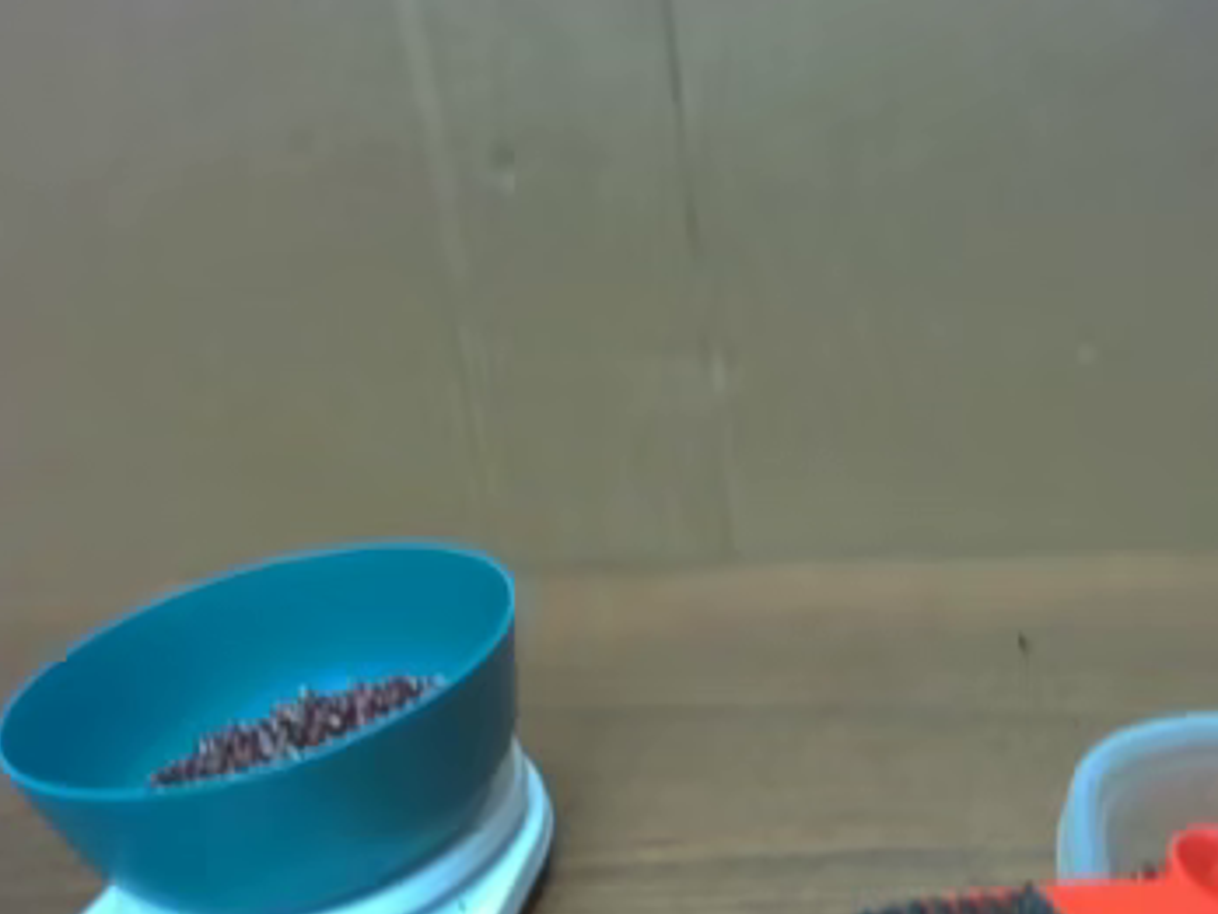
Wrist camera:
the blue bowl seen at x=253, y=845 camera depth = 31.7cm
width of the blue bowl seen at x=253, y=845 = 13.6cm
